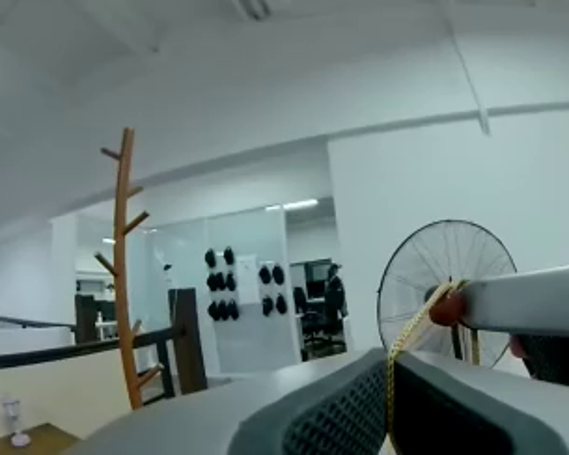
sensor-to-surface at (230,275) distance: 4.28 m
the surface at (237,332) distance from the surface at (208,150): 2.88 m
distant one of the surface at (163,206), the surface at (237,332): The surface at (163,206)
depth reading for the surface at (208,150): 2.14 m
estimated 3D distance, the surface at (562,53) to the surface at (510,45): 0.44 m
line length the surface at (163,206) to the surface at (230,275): 1.67 m
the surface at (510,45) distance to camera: 1.33 m
